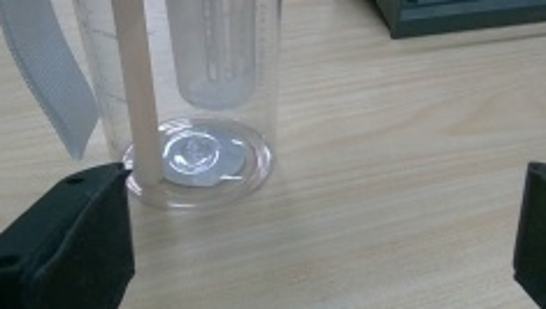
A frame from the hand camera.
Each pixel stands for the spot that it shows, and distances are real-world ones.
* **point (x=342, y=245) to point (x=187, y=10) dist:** 10.1 centimetres
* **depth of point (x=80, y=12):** 16.5 centimetres
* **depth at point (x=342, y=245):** 19.1 centimetres
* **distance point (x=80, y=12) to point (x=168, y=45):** 3.2 centimetres
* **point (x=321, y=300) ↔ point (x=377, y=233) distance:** 4.0 centimetres
